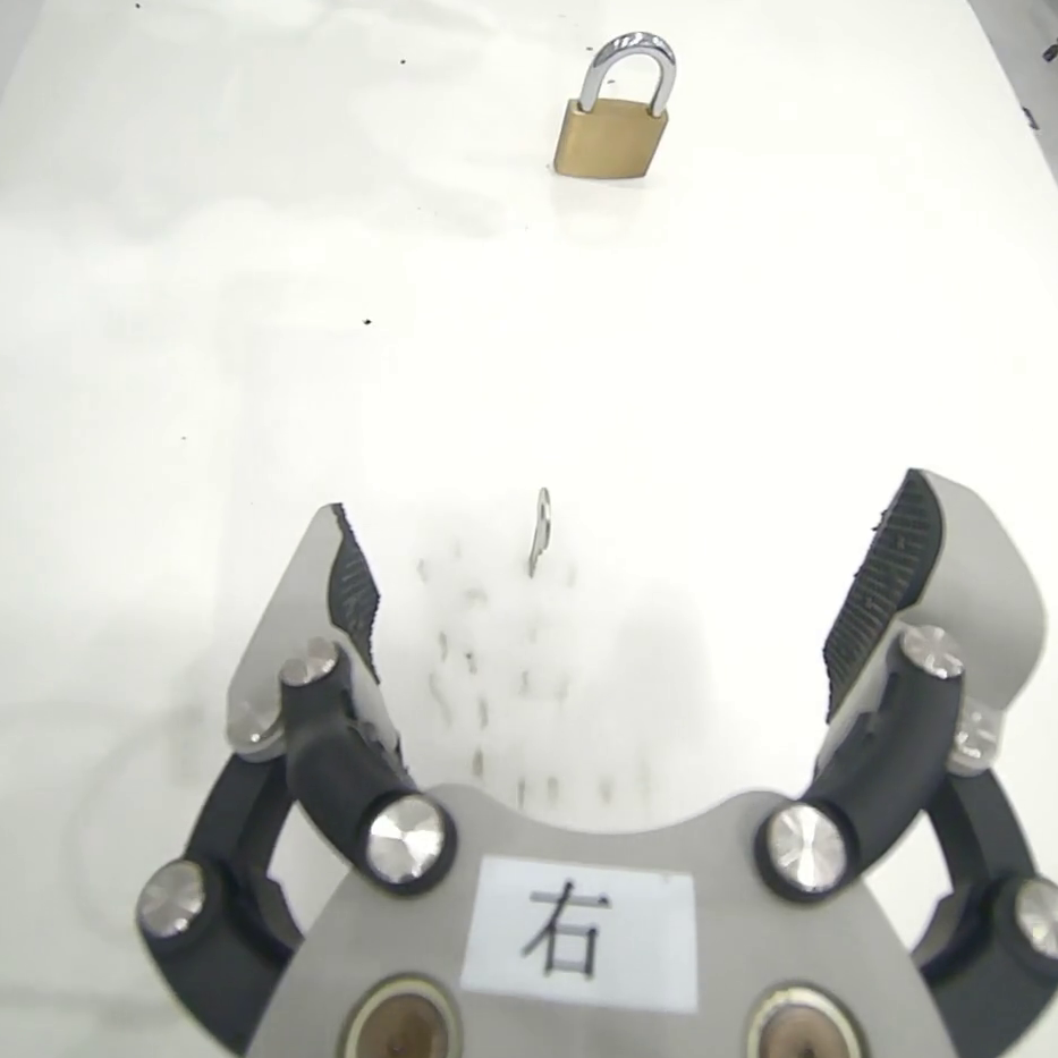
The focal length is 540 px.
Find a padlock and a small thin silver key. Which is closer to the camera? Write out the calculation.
Padlock: pixel (614, 124), depth ≈ 22.6 cm
Small thin silver key: pixel (540, 532), depth ≈ 19.1 cm
Comparison: 19.1 < 22.6
Closer to the camera: small thin silver key
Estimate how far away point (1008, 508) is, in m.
0.261
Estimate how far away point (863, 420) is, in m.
0.250
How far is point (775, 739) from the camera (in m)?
0.191
